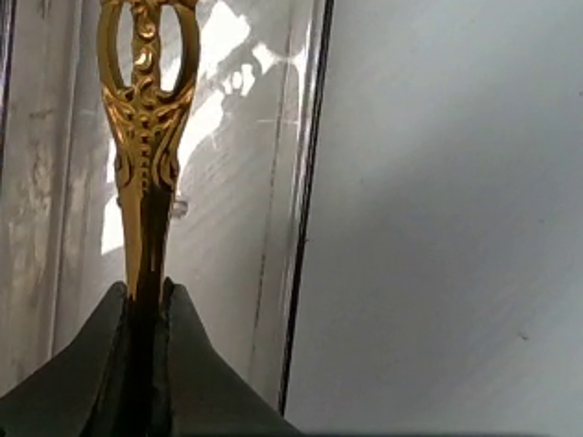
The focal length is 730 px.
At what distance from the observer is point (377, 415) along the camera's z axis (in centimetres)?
23.8

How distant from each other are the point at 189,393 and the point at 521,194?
168 mm

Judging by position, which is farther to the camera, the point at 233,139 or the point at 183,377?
the point at 233,139

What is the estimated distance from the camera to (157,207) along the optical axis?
116mm

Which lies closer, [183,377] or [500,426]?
[183,377]

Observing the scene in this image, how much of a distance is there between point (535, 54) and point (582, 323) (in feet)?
0.275

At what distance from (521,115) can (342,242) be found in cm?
6.6

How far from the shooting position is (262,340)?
0.770 feet

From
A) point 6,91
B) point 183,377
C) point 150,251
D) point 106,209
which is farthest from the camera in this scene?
point 106,209

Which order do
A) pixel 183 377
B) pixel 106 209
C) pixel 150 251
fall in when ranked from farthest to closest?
pixel 106 209 > pixel 150 251 > pixel 183 377

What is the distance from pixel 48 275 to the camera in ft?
0.735

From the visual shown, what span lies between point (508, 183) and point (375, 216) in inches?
1.62

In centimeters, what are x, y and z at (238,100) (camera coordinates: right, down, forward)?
(-1.7, -3.7, 22.8)

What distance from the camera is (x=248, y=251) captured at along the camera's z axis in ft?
0.762

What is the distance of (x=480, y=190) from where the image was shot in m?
0.233

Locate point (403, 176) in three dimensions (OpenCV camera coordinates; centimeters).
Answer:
(3.4, -1.3, 23.2)

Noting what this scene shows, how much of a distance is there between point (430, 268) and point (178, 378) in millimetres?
152

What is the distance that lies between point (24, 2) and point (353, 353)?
0.144 meters

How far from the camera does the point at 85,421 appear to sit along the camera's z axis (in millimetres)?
79

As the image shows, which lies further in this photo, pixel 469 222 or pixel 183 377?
pixel 469 222

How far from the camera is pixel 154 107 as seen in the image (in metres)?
0.111

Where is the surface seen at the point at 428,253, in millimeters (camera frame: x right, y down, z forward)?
(42, 11, 234)

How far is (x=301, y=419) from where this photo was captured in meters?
0.237
